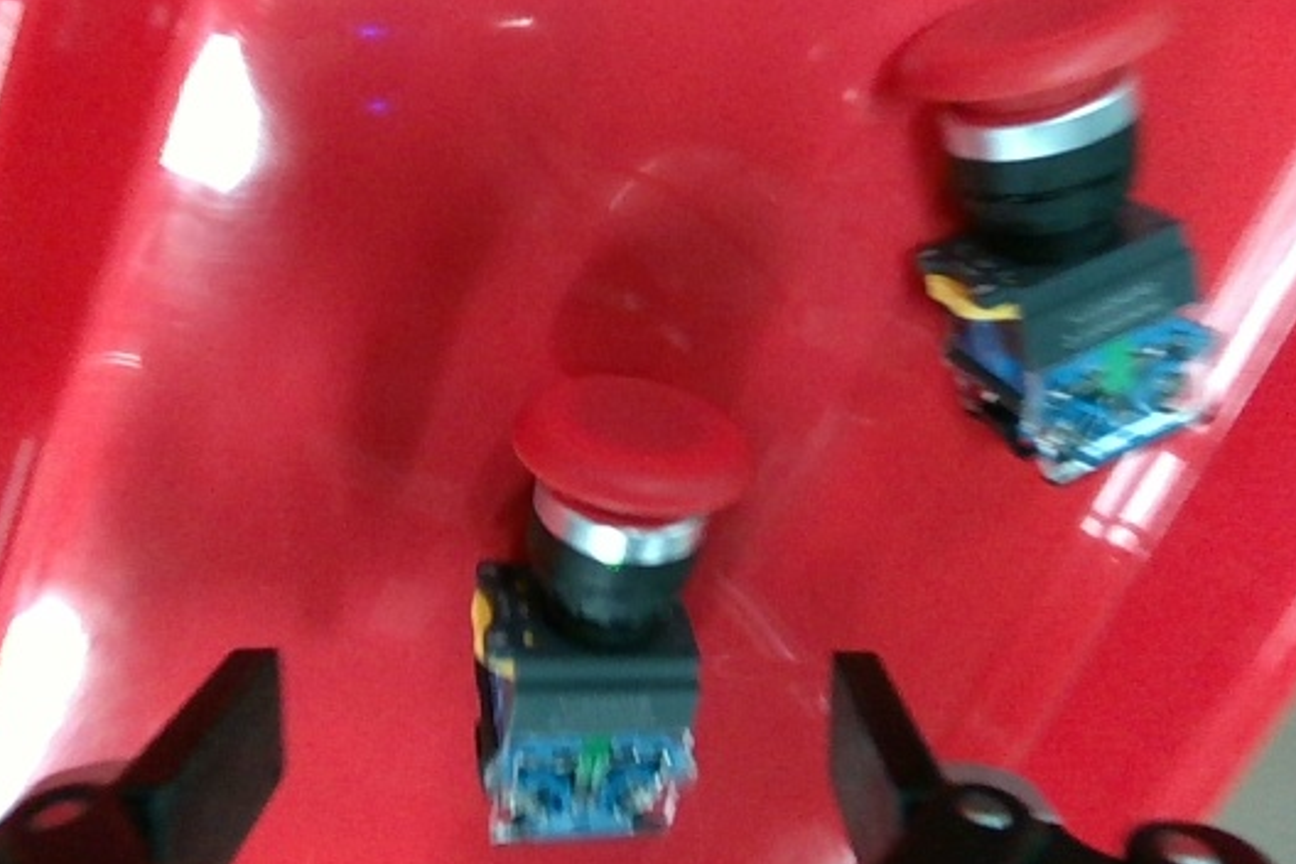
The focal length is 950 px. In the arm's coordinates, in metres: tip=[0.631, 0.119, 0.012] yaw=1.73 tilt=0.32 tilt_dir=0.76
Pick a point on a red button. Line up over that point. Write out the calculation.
Red button: pixel (636, 450)
Where the gripper would land: (559, 674)
Error right in the picture ≈ 0.013 m
Error up in the picture ≈ 0.045 m
Picture right, in the arm's axes = (cos(yaw), sin(yaw)) = (cos(1.73), sin(1.73)) = (-0.159, 0.987)
Picture up, in the arm's axes = (-sin(yaw), cos(yaw)) = (-0.987, -0.159)
Move = error right × picture right + error up × picture up = 0.013 × (-0.159, 0.987) + 0.045 × (-0.987, -0.159) = (-0.046, 0.006) m
Target = tip + move = (0.631, 0.119) + (-0.046, 0.006) = (0.585, 0.125) m
Distance to move = √((-0.046)² + 0.006²) = 0.046 m
Lined up to begin with (within 0.02 m)? 0.046 ≥ 0.02, so no
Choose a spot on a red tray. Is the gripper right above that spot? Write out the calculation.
Red tray: pixel (362, 77)
Where the gripper would land: (559, 674)
Error right in the picture ≈ -0.022 m
Error up in the picture ≈ 0.100 m
Picture right, in the arm's axes = (cos(yaw), sin(yaw)) = (cos(1.73), sin(1.73)) = (-0.159, 0.987)
Picture up, in the arm's axes = (-sin(yaw), cos(yaw)) = (-0.987, -0.159)
Move = error right × picture right + error up × picture up = -0.022 × (-0.159, 0.987) + 0.100 × (-0.987, -0.159) = (-0.095, -0.038) m
Target = tip + move = (0.631, 0.119) + (-0.095, -0.038) = (0.536, 0.081) m
Distance to move = √((-0.095)² + (-0.038)²) = 0.102 m
Lined up (within 0.02 m)? 0.102 ≥ 0.02, so no
